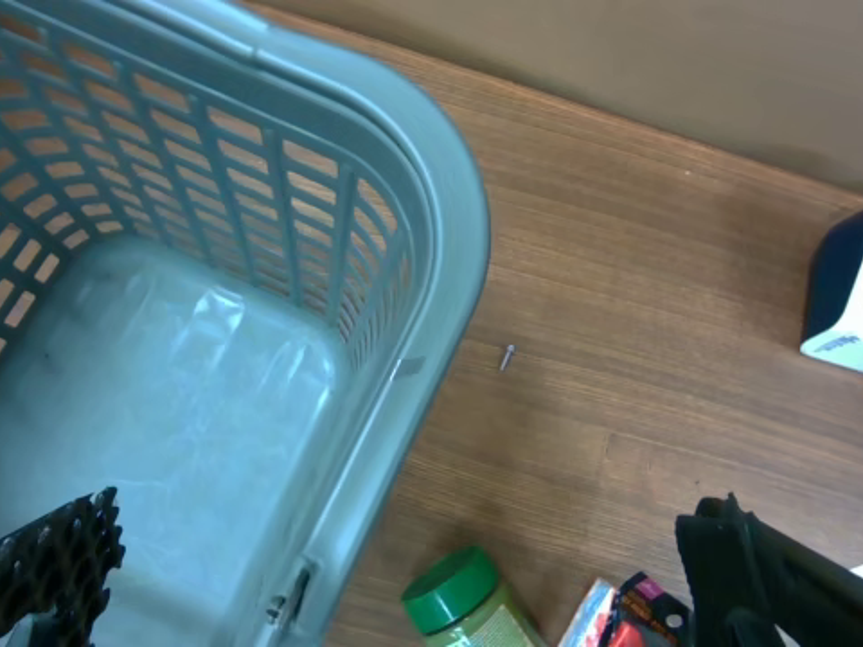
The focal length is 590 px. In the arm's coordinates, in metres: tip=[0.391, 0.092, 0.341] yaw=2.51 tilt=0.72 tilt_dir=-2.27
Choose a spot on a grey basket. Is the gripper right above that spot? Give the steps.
Grey basket: pixel (80, 144)
Where the gripper would land: (379, 511)
Offset right in the picture ≈ -0.169 m
Offset up in the picture ≈ 0.191 m
Picture right, in the arm's axes = (cos(yaw), sin(yaw)) = (cos(2.51), sin(2.51)) = (-0.807, 0.590)
Picture up, in the arm's axes = (-sin(yaw), cos(yaw)) = (-0.590, -0.807)
Move = offset right * picture right + offset up * picture up = -0.169 * (-0.807, 0.590) + 0.191 * (-0.590, -0.807) = (0.024, -0.254) m
Goal = tip + move = (0.391, 0.092) + (0.024, -0.254) = (0.415, -0.162) m
Length of the move = sqrt(0.024^2 + (-0.254)^2) = 0.255 m
Lined up (within 0.02 m)? 0.255 >= 0.02, so no
